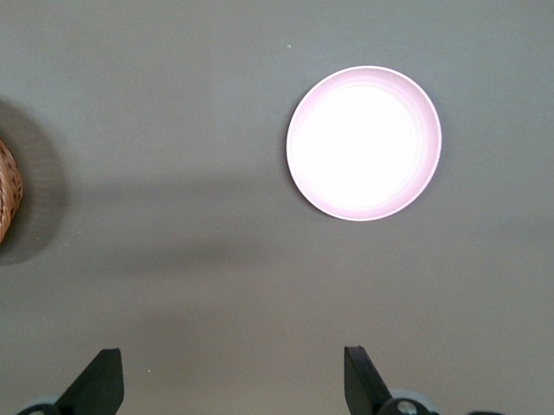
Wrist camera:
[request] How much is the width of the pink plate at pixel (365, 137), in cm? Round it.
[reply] 20 centimetres.
